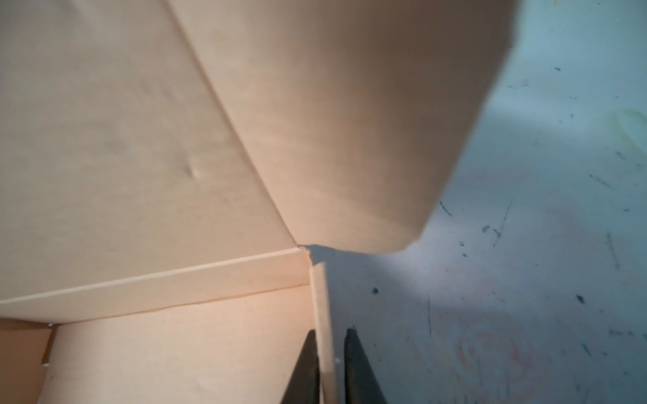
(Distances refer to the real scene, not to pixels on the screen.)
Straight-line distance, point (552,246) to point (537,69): five inches.
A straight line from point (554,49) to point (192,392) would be twelve inches long.
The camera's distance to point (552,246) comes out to five inches.
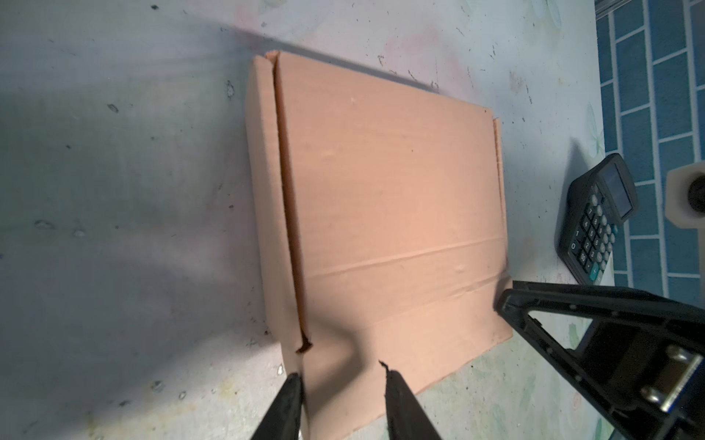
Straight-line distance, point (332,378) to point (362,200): three inches.
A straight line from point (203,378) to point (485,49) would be thirteen inches long.
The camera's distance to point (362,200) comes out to four inches.
